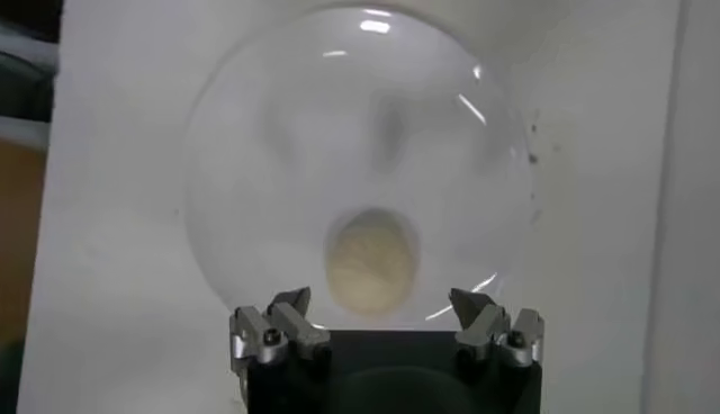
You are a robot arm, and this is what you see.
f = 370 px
[request] Has the plate seen at (x=260, y=170) got more than 0.2 m of space between it and the camera? Reply YES or NO.
[reply] YES
[request] What's the distance from my viewpoint to pixel (x=203, y=386)?
[reply] 0.331 m
[request] So how far is pixel (x=522, y=253) from pixel (x=129, y=204)?
[reply] 0.364 m
[request] What's the depth to pixel (x=214, y=201)?
[reply] 0.323 m
[request] Is distance camera to pixel (x=316, y=146) smaller than 0.2 m? Reply YES or NO.
[reply] NO
[request] Tell me how far into the scene pixel (x=129, y=204) sits, measured from the camera.
[reply] 0.321 m
[request] distance camera pixel (x=522, y=253)
[reply] 0.357 m
[request] Camera distance of pixel (x=330, y=263)?
[reply] 0.341 m
